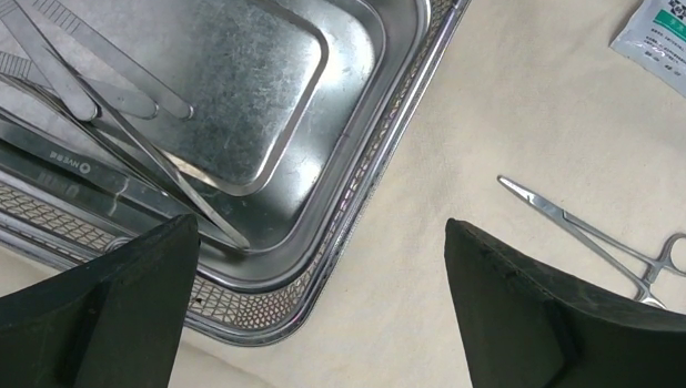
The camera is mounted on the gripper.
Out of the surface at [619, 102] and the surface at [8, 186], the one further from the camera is the surface at [619, 102].
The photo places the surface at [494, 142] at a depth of 266 mm.
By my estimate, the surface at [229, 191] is 242 mm from the camera.
